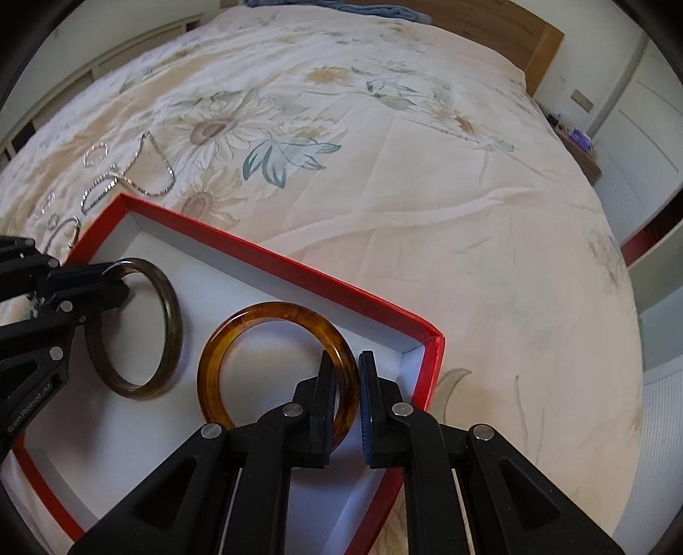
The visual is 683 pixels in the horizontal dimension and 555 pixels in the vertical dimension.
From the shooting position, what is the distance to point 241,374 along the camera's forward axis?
4.62 inches

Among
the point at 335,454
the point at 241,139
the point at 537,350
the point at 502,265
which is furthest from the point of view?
the point at 241,139

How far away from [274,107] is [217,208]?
150mm

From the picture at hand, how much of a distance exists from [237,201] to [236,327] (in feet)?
0.29

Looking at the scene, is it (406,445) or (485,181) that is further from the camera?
(485,181)

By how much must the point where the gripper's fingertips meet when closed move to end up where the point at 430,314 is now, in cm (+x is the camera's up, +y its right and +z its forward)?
(2.4, 4.5, 1.4)

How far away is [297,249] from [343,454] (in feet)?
0.37

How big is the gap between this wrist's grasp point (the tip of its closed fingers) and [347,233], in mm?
77

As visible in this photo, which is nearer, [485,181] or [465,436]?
[465,436]

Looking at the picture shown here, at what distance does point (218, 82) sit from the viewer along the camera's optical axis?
0.808 feet

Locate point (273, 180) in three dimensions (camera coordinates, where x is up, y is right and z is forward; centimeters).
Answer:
(7.8, -5.2, 16.7)

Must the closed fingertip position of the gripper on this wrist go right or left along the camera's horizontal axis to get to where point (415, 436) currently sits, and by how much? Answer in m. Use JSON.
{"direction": "right", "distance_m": 0.018}

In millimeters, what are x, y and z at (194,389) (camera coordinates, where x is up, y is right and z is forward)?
(-50, -78, 111)

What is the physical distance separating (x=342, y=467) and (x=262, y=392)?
0.05 metres

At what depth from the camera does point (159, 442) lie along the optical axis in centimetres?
9.4

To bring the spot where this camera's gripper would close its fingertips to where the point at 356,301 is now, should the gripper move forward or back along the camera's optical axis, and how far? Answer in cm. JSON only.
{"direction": "back", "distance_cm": 1.9}

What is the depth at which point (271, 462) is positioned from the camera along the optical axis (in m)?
0.05

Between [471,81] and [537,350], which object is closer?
[537,350]

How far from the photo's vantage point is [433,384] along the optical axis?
9.7 centimetres

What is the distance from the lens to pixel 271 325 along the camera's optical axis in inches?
5.10

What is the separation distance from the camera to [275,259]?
108 mm

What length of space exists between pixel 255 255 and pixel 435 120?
279 mm

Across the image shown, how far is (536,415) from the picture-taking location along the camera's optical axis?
0.12 meters

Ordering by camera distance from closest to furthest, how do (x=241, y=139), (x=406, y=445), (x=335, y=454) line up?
(x=406, y=445)
(x=335, y=454)
(x=241, y=139)

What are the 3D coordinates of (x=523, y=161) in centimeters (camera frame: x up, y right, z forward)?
(17.3, 23.3, 26.1)

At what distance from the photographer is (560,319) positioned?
15.1 centimetres

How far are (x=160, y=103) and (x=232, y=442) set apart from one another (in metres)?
0.41
